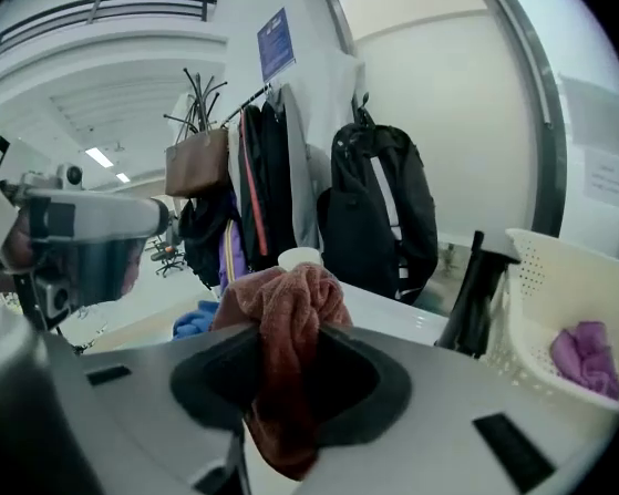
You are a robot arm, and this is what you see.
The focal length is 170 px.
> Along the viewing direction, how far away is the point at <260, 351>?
Close to 9.0 cm.
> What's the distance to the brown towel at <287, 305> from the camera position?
Looks like 9.6 cm.
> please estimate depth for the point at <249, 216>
Depth: 65.9 cm.
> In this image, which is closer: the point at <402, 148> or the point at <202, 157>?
Going with the point at <402, 148>.
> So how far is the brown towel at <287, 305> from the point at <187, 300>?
~261.1 cm
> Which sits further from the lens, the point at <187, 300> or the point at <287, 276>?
I'd go with the point at <187, 300>.
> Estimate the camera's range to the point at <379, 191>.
Maybe 44.9 cm.
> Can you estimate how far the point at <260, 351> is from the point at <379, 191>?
Straight line: 48.1 cm.
